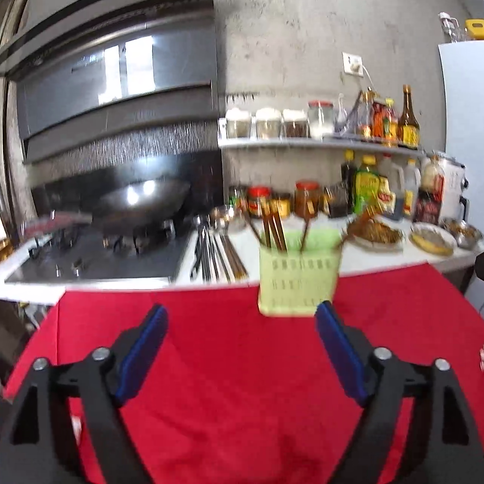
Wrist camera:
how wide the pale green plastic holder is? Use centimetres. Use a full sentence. The pale green plastic holder measures 13.3 cm across.
